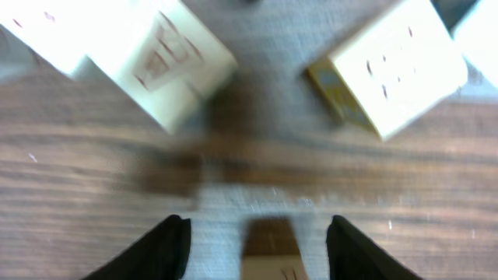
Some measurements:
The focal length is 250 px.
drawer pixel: No drawer in this image.
the reddish drawing at x=167, y=57 above/below tool axis (wrist cam): 6 centimetres up.
